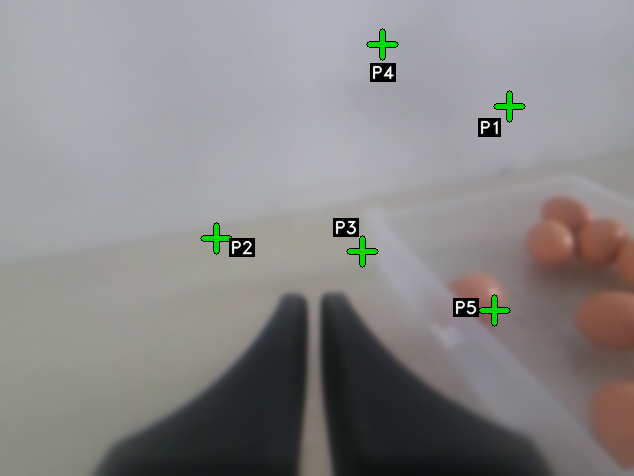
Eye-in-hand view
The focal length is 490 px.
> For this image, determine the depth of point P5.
41.4 centimeters
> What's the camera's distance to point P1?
67.2 centimeters
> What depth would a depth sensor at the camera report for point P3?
56.7 centimeters
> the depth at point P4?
59.6 centimeters
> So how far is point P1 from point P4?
20.7 centimeters
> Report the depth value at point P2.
64.8 centimeters
